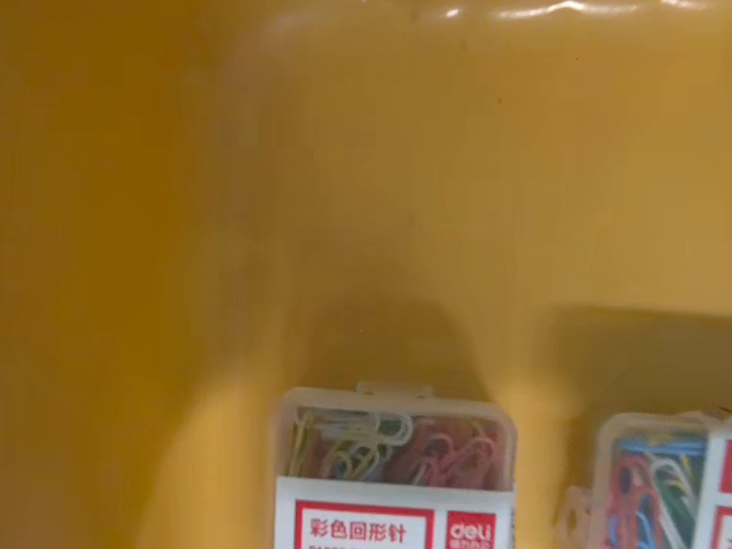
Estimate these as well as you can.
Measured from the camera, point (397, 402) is 6 inches away.
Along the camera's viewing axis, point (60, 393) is 4 inches out.
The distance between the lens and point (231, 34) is 6 inches.
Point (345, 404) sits 6 inches from the camera.
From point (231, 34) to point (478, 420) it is 4 inches.
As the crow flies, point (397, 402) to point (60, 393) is 3 inches.
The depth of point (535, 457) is 6 inches.
